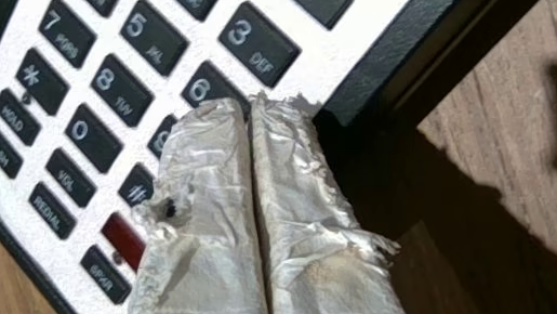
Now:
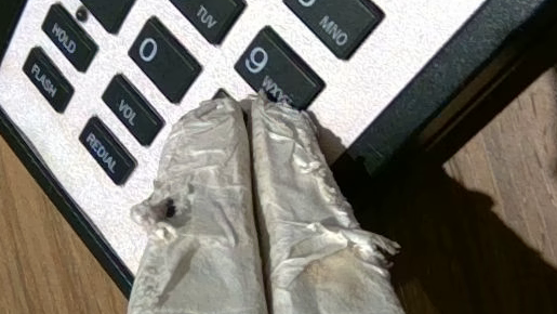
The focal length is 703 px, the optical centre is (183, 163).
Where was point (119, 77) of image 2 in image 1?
[58, 151]
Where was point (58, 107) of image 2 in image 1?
[11, 174]
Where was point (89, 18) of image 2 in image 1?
[32, 102]
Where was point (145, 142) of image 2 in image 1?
[81, 204]
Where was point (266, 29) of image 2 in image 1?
[170, 117]
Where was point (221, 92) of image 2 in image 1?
[139, 165]
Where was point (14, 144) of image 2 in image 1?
out of view
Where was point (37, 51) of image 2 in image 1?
out of view
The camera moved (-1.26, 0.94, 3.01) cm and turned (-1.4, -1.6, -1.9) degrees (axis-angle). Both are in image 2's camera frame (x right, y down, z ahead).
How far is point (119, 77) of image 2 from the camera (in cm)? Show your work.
Match in image 1: (58, 151)
Lens distortion: small
Corrected for the turn = (58, 151) rotated by (1.4, 1.6, 1.9) degrees = (79, 130)
Disparity in y = 130 - 77 = 53 px
Pixels from centre = 130 - 163 = -33 px
Depth = (focal length × move down - pixels from centre × move ahead) / disparity = (703 × 0.94 - (-33) × 3.01) / 53 = (660.82 - (-99.33)) / 53 = 760.15 / 53 = 14.3 cm
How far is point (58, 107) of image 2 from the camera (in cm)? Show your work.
Match in image 1: (11, 174)
Lens distortion: small
Corrected for the turn = (11, 174) rotated by (1.4, 1.6, 1.9) degrees = (32, 151)
Disparity in y = 151 - 107 = 44 px
Pixels from centre = 151 - 163 = -12 px
Depth = (focal length × move down - pixels from centre × move ahead) / disparity = (703 × 0.94 - (-12) × 3.01) / 44 = (660.82 - (-36.12)) / 44 = 696.94 / 44 = 15.8 cm
